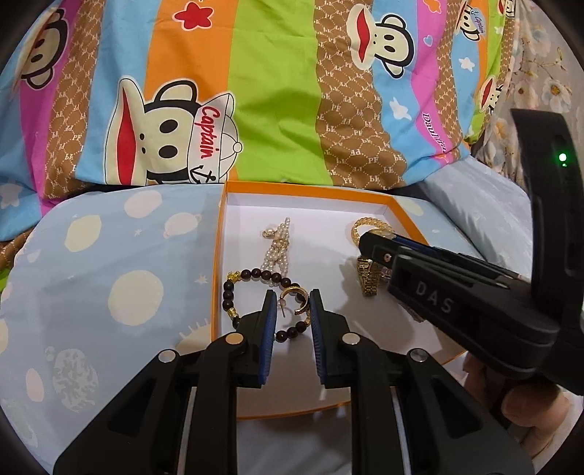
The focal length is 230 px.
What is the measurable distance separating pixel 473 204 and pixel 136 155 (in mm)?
572

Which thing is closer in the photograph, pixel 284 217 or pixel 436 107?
pixel 284 217

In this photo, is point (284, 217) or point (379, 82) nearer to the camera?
point (284, 217)

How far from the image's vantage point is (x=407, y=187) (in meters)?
0.378

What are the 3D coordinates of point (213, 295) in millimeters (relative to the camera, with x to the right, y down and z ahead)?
(-48, 36, 130)

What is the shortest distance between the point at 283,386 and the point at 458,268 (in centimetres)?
12.4

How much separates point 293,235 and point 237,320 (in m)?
0.107

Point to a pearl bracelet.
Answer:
(280, 245)

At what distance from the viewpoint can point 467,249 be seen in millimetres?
280

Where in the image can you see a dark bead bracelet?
(229, 288)

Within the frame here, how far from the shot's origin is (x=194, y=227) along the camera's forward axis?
0.204 meters

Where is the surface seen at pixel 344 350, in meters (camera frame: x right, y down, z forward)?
(0.019, 0.040, 0.071)

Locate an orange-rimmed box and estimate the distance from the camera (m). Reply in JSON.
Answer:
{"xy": [218, 256], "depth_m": 0.160}

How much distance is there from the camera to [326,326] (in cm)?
8.6

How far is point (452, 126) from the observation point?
0.478 meters

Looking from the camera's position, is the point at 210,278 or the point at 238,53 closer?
the point at 210,278

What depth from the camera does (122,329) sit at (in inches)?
4.70

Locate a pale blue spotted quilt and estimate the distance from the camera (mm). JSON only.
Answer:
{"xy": [119, 263], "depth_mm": 156}

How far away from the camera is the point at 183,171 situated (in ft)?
0.890

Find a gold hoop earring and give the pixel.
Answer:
(295, 294)

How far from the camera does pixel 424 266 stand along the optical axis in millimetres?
80

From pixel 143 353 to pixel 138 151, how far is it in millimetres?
265

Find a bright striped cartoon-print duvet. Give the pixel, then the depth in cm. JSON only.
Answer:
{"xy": [256, 91], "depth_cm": 28.5}
